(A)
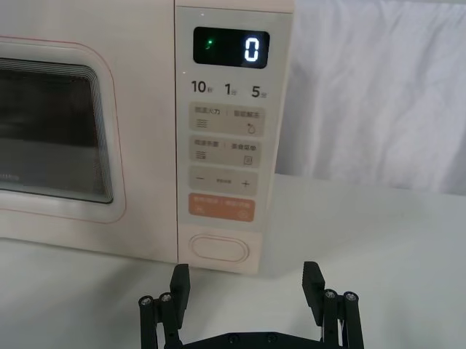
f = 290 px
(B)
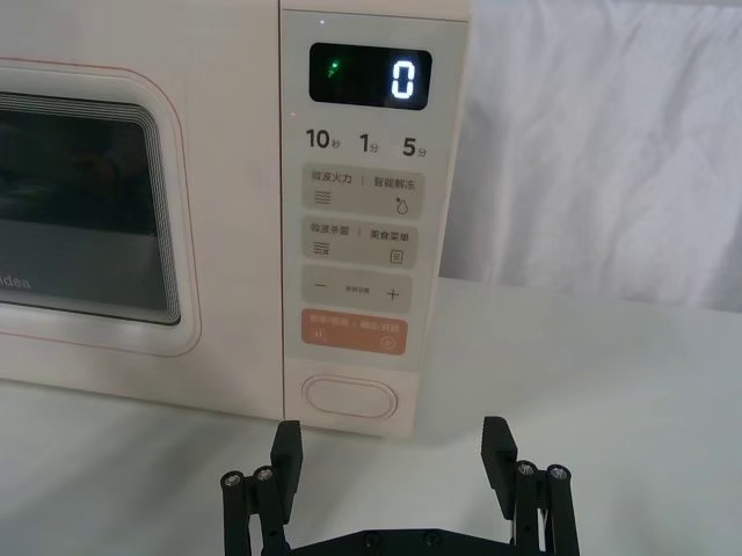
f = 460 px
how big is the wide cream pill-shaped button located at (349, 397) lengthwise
~0.058 metres
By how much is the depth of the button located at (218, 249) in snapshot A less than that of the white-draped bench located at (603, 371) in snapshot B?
0.118 metres
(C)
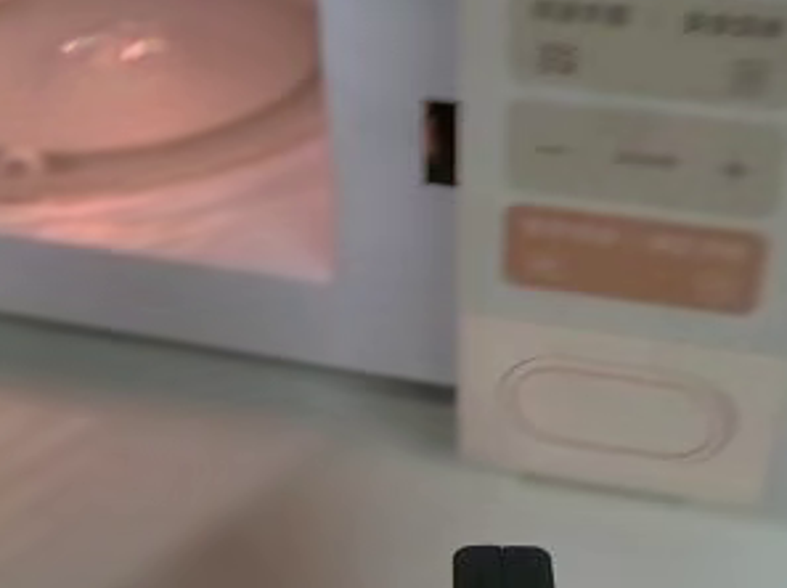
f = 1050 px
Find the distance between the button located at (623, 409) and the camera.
~0.261 metres
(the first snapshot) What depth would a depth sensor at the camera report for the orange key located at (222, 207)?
~0.252 metres
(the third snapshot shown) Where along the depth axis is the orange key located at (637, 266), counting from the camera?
~0.238 metres
